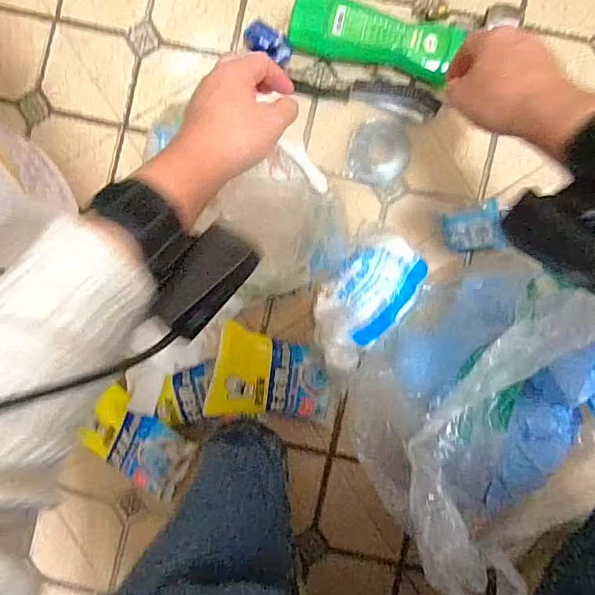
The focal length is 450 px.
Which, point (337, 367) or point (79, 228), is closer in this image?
point (79, 228)

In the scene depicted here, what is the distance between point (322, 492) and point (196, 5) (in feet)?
1.90

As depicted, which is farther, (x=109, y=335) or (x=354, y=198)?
(x=354, y=198)

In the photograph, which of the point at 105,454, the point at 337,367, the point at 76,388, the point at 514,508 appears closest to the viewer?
the point at 76,388

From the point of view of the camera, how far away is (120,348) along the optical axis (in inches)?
9.92

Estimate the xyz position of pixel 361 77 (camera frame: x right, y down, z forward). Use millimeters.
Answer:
(73, -250, 502)

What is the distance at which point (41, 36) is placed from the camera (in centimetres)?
52.4

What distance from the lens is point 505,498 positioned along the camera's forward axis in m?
0.39

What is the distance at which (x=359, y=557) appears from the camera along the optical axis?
19.62 inches

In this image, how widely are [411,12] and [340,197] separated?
0.734ft

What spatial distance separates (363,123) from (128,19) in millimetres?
297

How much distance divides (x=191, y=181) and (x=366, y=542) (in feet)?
1.43

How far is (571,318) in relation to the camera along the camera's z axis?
33.9cm

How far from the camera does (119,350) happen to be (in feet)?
0.83

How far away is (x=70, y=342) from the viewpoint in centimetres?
22.5

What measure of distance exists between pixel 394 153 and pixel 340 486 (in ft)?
1.26

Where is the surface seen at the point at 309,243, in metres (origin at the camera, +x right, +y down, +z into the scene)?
(0.014, -0.056, 0.464)

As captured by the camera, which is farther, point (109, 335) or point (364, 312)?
point (364, 312)

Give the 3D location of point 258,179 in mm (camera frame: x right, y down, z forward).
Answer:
(-39, -122, 466)

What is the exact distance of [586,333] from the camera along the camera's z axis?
33.3 centimetres

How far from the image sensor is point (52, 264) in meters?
0.23

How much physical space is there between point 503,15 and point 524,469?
449mm

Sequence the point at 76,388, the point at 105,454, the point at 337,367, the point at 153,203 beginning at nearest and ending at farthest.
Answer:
the point at 76,388 → the point at 153,203 → the point at 337,367 → the point at 105,454
